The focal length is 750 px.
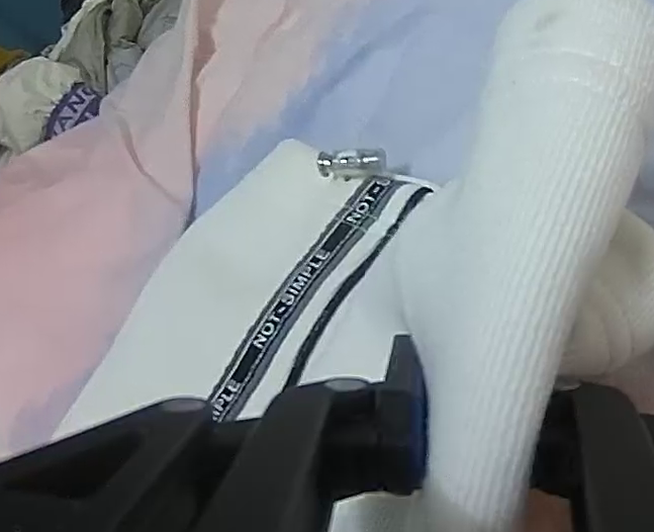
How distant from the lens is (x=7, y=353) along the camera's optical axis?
0.417 m

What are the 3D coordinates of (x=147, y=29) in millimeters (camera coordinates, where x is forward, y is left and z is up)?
(1037, 270, 335)

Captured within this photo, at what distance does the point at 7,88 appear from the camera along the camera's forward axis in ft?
3.347

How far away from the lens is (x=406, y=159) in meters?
0.274

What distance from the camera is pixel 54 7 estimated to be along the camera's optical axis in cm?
145.6

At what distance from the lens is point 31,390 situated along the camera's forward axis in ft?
1.255

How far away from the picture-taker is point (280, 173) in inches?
11.41

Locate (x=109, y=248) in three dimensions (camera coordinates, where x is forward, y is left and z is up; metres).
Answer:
(0.408, 0.122, 0.008)

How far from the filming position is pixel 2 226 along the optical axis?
0.503 meters

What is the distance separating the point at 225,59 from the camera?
428mm

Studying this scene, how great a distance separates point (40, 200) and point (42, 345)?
0.130 metres

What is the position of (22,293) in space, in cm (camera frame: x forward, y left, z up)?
(43.8, 18.9, -2.1)

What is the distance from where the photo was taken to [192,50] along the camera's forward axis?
44.8 cm
